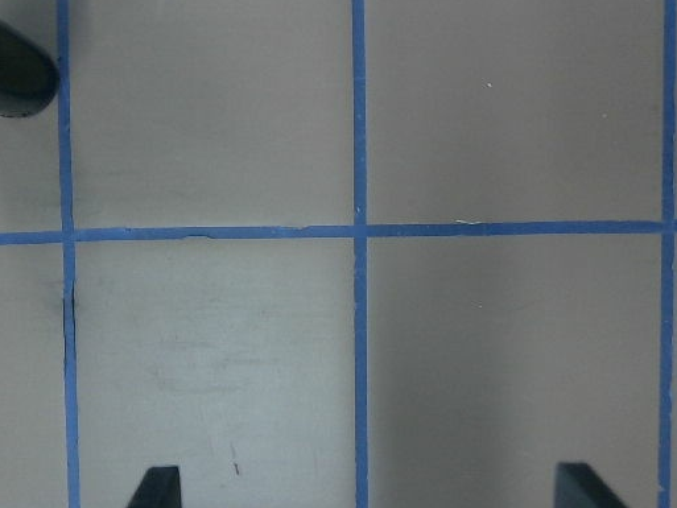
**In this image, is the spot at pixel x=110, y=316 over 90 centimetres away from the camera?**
Nope.

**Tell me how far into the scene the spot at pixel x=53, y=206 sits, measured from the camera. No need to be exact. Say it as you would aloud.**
Fifty centimetres.

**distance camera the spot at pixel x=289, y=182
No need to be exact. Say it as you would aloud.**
Forty-nine centimetres.

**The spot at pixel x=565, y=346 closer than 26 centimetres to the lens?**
Nope.

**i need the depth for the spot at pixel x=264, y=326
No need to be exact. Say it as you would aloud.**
Forty-nine centimetres.

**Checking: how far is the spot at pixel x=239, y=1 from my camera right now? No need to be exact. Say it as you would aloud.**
Forty-nine centimetres.

